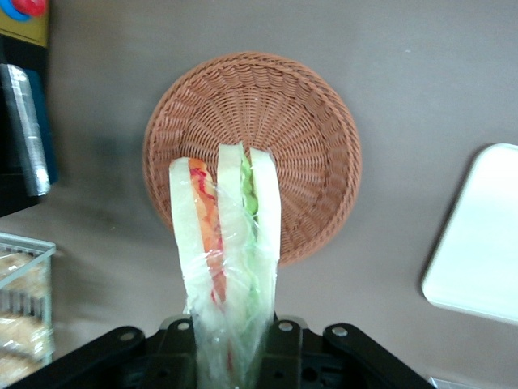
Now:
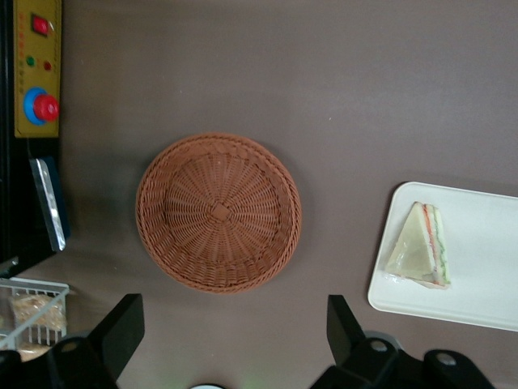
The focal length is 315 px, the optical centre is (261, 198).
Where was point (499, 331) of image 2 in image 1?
out of view
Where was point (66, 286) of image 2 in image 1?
[52, 245]
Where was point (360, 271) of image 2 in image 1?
[416, 254]
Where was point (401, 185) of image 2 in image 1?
[487, 147]
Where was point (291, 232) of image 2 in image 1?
[344, 196]
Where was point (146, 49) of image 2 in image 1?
out of view
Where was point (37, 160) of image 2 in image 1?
[12, 66]
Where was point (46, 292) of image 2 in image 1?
[27, 251]
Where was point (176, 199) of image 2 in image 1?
[195, 144]
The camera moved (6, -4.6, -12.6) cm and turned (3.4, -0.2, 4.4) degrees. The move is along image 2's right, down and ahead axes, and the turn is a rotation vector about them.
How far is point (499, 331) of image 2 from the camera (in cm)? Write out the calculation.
Same point in image 1: out of view, so can't triangulate
Depth ≈ 62.9 cm
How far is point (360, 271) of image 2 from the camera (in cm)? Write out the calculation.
Same point in image 1: (416, 254)
Lens distortion: small
With the camera's turn undone = (416, 254) rotated by (-3.4, 0.2, -4.4) degrees = (424, 261)
Parallax in x = 424 - 360 = 64 px
Pixels from centre = 424 - 261 = 163 px
Depth = (focal length * move right - pixels from centre * move ahead) / parallax = (315 * 6 - 163 * (-12.6)) / 64 = (1890 - (-2053.8)) / 64 = 3943.8 / 64 = 61.6 cm
